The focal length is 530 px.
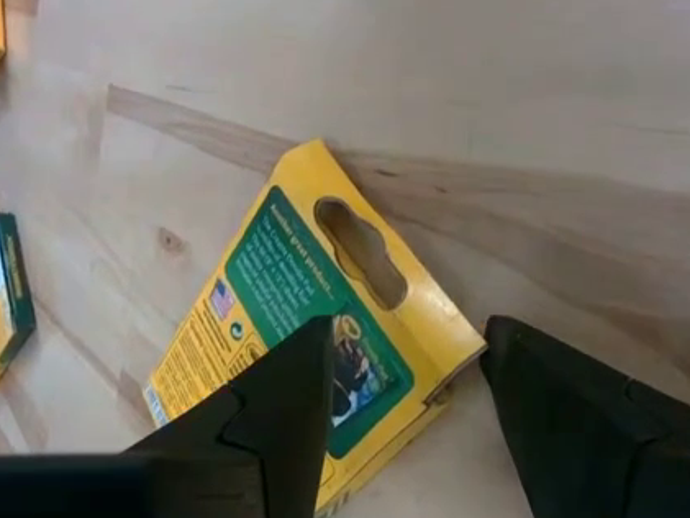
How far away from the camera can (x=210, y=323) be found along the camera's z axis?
0.460 ft

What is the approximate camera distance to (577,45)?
90 mm

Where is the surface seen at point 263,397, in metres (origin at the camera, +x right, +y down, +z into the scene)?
(-0.011, 0.018, 0.072)

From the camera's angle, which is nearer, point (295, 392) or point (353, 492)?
point (295, 392)

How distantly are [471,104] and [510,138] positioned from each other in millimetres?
11

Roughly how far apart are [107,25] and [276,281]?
14.2 cm

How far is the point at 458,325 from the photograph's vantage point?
0.104 meters

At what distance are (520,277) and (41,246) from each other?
0.227m

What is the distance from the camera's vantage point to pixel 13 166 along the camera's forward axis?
270 mm

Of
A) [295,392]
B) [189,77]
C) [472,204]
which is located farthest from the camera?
[189,77]

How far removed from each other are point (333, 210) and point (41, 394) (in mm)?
204

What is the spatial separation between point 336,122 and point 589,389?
8.1cm

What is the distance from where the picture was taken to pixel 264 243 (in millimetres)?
125

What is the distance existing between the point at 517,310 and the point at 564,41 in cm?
4.9

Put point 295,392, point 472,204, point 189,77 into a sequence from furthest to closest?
point 189,77 > point 472,204 > point 295,392

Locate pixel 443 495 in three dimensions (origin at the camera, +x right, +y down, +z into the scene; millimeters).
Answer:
(20, 49, 110)

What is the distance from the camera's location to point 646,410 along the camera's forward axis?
6.4 centimetres

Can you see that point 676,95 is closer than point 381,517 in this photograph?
Yes

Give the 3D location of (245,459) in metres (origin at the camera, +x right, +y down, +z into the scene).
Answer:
(-0.010, 0.021, 0.056)

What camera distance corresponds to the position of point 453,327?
104 mm

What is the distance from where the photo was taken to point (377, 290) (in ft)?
0.365

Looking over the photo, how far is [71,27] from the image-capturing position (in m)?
0.224

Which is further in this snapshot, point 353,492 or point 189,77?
point 189,77
